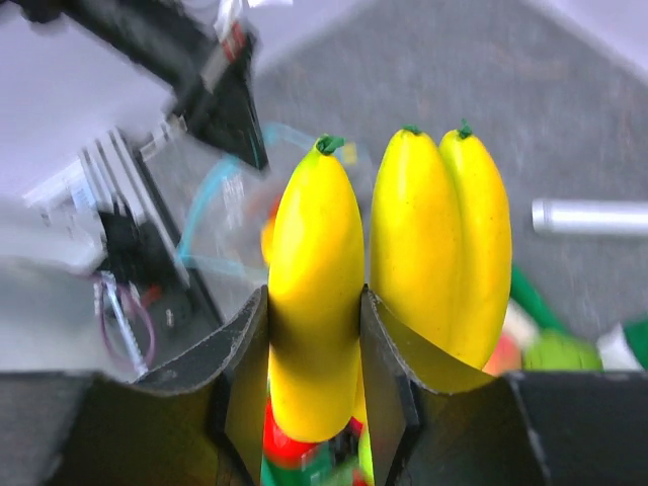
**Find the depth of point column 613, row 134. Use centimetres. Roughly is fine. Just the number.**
55

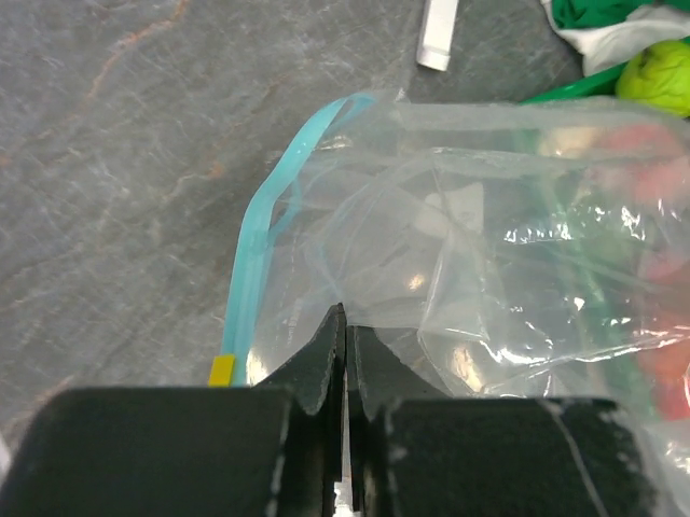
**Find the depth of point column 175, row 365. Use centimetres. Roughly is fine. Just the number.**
38

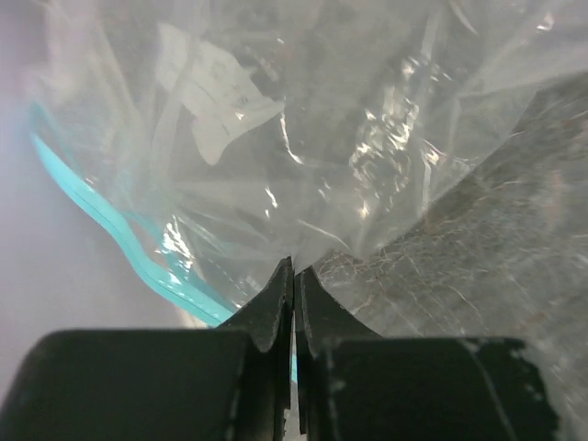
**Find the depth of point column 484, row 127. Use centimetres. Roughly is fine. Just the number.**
16

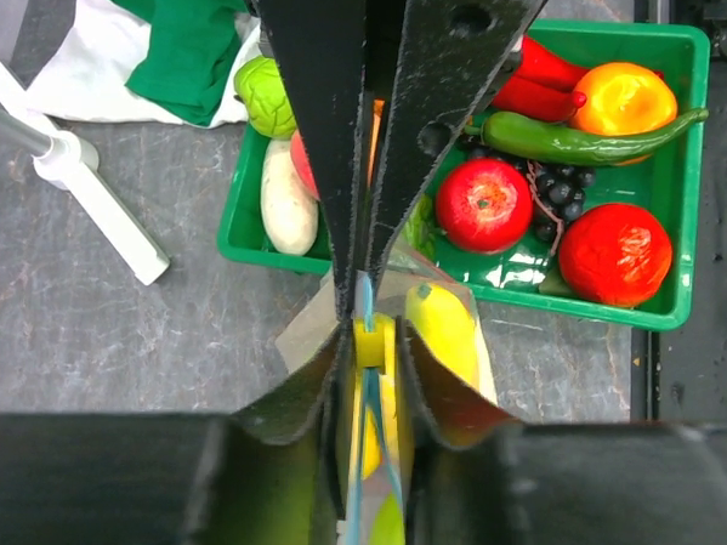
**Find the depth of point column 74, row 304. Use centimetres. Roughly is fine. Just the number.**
50

